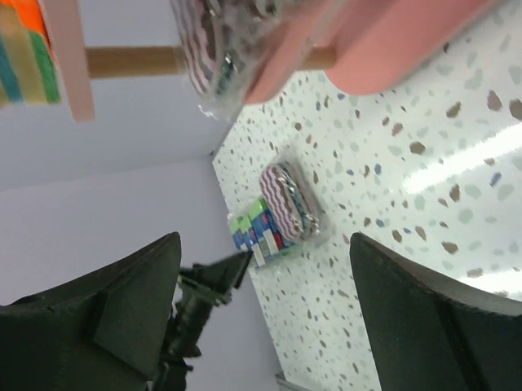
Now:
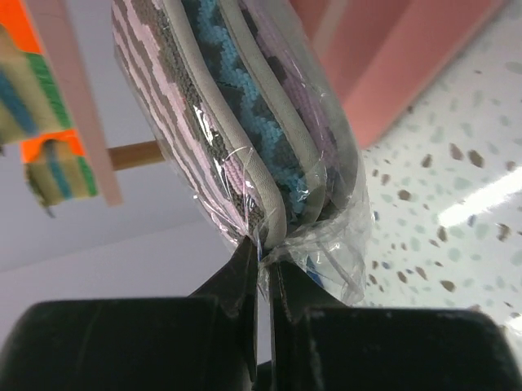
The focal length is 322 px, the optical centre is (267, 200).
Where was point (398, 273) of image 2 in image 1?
[393, 231]
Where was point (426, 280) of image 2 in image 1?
[424, 241]
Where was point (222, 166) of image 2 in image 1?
out of view
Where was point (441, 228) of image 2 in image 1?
[456, 187]
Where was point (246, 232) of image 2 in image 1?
moved
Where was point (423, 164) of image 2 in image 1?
[448, 114]
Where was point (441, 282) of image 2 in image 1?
[443, 243]
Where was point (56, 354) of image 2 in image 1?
on the gripper
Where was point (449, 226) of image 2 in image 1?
[465, 184]
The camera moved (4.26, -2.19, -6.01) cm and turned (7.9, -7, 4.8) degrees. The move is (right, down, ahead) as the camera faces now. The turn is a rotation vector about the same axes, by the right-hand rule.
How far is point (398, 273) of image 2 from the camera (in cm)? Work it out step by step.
Match in image 1: (393, 231)
Lens distortion: small
Corrected for the turn = (393, 231) rotated by (-7.9, 7, -4.8) degrees = (449, 267)
Shift in x = 449 − 398 = 51 px
Pixels from centre = 449 − 267 = 182 px
Depth = (focal length × move right − pixels from centre × move ahead) ÷ shift = (322 × 4.26 − 182 × (-6.01)) ÷ 51 = (1371.72 − (-1093.82)) ÷ 51 = 2465.54 ÷ 51 = 48.3 cm
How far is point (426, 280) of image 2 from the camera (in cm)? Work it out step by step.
Match in image 1: (424, 241)
Lens distortion: small
Corrected for the turn = (424, 241) rotated by (-7.9, 7, -4.8) degrees = (486, 275)
Shift in x = 486 − 426 = 60 px
Pixels from centre = 486 − 267 = 219 px
Depth = (focal length × move right − pixels from centre × move ahead) ÷ shift = (322 × 4.26 − 219 × (-6.01)) ÷ 60 = (1371.72 − (-1316.19)) ÷ 60 = 2687.91 ÷ 60 = 44.8 cm
